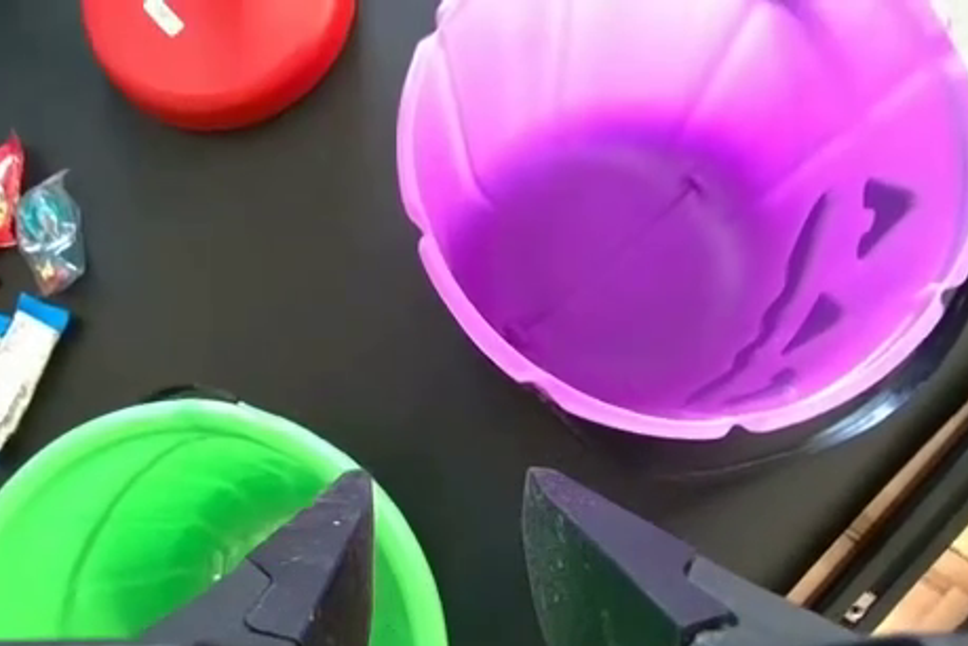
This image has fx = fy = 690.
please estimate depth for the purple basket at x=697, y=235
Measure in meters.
0.327 m
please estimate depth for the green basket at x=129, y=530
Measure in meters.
0.297 m
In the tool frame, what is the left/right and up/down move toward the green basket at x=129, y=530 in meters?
Left: 0.126 m / down: 0.109 m
